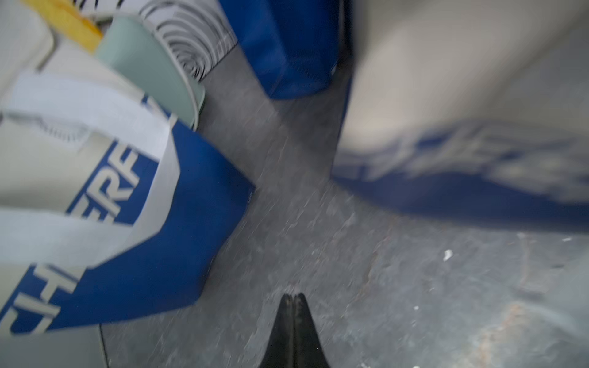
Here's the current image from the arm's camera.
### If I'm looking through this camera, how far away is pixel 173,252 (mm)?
It's roughly 216 millimetres from the lens.

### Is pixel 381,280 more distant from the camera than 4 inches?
yep

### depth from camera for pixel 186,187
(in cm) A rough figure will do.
That's 21 centimetres.

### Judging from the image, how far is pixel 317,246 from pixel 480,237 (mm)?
Estimated: 181 millimetres.

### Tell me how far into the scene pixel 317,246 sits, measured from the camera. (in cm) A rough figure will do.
Roughly 28 centimetres.

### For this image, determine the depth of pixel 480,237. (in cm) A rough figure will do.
Estimated at 23 centimetres.

